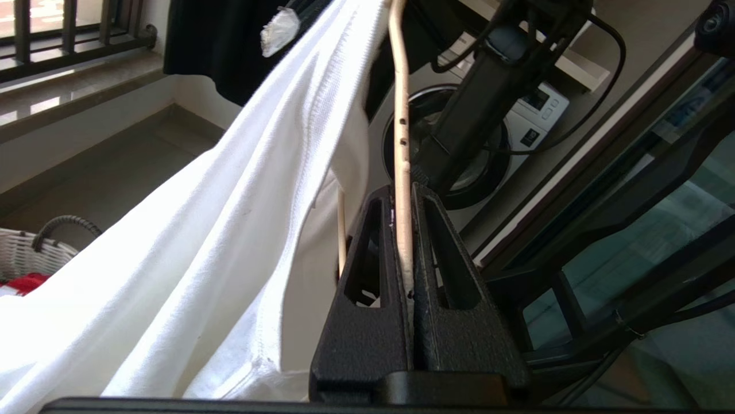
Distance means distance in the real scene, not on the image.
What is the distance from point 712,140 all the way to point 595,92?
1.30 meters

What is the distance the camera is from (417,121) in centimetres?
140.2

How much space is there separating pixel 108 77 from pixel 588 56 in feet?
5.39

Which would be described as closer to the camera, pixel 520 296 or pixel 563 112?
pixel 520 296

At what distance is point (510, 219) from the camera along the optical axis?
1544mm

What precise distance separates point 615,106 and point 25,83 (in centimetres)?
175.8

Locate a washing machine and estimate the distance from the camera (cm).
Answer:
(534, 103), 126.4 cm

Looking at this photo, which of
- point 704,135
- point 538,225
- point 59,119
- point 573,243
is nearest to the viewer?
point 704,135

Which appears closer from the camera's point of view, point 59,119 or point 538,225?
point 59,119

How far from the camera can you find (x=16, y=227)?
93.5 centimetres

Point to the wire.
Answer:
[400,114]

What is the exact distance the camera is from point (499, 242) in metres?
1.58

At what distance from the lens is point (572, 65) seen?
1331 millimetres

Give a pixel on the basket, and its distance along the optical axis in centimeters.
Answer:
(34, 252), 58.8 centimeters

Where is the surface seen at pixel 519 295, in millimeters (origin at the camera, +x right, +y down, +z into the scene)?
(121, 66, 296)

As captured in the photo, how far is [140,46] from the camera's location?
1.24m

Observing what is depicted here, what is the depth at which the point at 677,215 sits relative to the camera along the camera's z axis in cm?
123.9

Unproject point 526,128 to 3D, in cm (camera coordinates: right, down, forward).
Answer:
(56.2, -29.5, 131.6)

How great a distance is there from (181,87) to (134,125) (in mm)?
269

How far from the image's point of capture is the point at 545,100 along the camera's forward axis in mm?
1267

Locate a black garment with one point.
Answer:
[218, 45]
